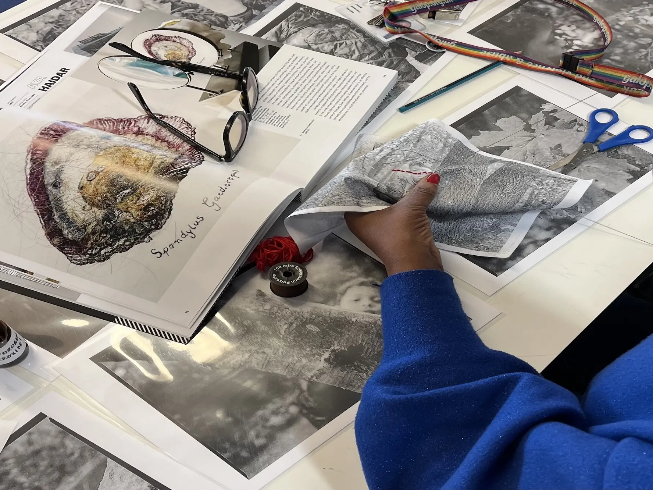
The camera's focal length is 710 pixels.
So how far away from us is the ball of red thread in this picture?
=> roughly 50.5 cm
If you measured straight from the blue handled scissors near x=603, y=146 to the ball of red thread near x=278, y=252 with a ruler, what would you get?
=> roughly 28.4 cm
